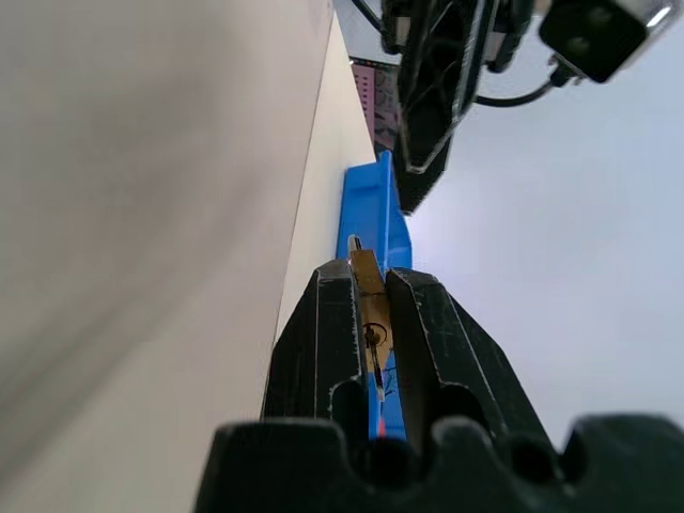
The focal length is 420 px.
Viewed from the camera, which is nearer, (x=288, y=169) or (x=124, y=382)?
(x=124, y=382)

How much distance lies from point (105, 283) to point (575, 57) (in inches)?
8.72

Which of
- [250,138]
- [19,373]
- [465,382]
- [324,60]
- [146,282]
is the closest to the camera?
[465,382]

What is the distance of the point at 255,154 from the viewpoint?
31.4cm

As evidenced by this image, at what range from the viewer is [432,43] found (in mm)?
137

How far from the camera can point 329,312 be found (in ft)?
0.237

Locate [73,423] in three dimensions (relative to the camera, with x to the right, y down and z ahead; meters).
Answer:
(-0.096, 0.061, 0.151)

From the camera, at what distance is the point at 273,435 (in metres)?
0.057

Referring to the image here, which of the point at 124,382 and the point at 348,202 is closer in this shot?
the point at 124,382

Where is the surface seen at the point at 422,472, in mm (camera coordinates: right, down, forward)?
(11, 28, 55)

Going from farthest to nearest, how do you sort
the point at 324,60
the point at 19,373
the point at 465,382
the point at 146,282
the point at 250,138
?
1. the point at 324,60
2. the point at 250,138
3. the point at 146,282
4. the point at 19,373
5. the point at 465,382

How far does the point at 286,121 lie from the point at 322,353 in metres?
0.349

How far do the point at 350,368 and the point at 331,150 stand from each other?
0.475m

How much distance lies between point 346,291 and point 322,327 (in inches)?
0.45

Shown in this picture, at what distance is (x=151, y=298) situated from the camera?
7.69 inches

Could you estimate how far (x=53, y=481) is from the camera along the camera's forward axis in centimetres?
14.3

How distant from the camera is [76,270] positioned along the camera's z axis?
15.7 cm

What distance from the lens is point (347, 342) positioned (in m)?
0.065

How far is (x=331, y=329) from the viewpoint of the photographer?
0.223ft

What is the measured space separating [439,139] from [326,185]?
35.5 cm

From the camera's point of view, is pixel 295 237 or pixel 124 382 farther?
pixel 295 237

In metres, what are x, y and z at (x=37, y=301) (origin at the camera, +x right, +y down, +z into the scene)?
(-0.101, 0.015, 0.141)

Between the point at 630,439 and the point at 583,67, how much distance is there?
0.600 feet
